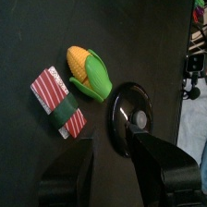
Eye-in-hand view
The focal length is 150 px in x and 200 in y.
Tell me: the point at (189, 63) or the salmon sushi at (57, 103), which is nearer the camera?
the salmon sushi at (57, 103)
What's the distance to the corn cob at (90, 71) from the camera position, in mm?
204 mm
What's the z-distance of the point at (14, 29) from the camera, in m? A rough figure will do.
0.19 m
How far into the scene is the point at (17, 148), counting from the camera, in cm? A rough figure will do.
18 cm
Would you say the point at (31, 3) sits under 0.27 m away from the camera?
yes
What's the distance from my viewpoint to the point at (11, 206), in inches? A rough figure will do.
7 in
